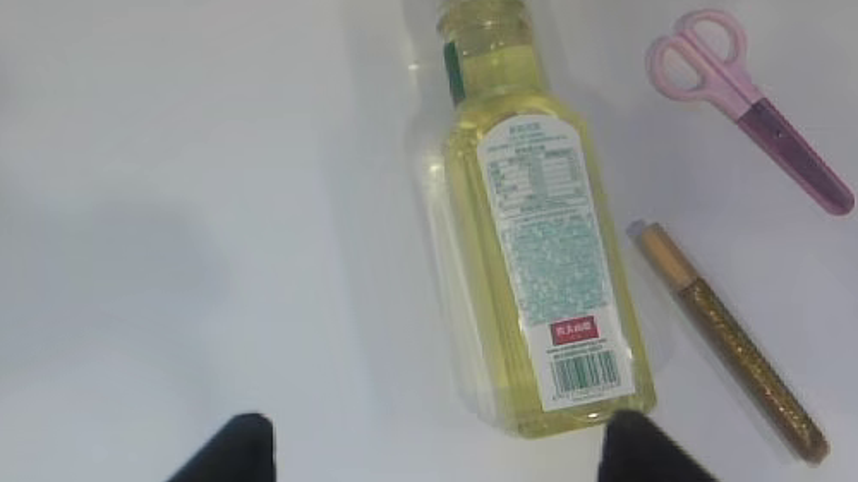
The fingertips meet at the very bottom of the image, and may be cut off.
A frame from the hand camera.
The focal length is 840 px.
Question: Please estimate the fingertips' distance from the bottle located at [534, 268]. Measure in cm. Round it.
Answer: 22 cm.

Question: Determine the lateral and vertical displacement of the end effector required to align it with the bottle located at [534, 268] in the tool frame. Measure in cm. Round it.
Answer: 4 cm right; 5 cm down.

